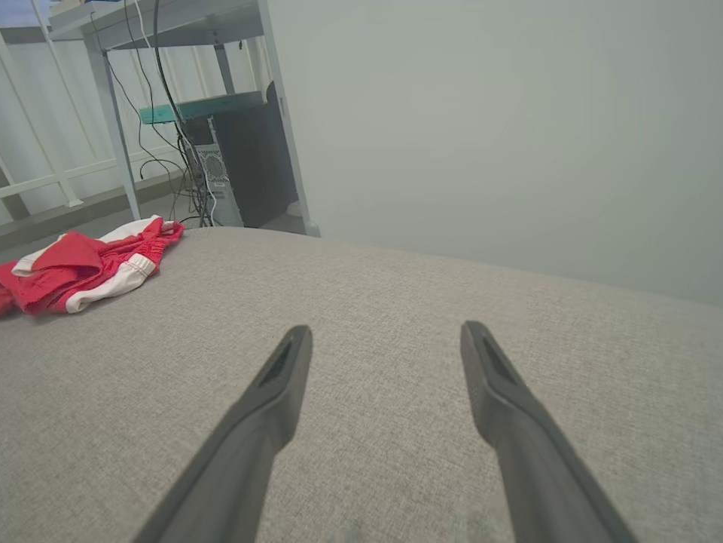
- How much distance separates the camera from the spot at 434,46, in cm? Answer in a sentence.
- The distance between the lens and the spot at 434,46 is 52.3 cm.
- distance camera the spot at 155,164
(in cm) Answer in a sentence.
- Looking through the camera, the spot at 155,164 is about 167.2 cm away.
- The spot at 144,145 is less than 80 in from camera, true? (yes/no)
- Yes
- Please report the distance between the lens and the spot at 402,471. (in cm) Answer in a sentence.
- The range from the camera to the spot at 402,471 is 16.4 cm.
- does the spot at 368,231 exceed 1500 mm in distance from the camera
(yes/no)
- No
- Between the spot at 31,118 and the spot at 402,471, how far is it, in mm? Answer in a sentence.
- The direct distance between the spot at 402,471 and the spot at 31,118 works out to 1929 mm.
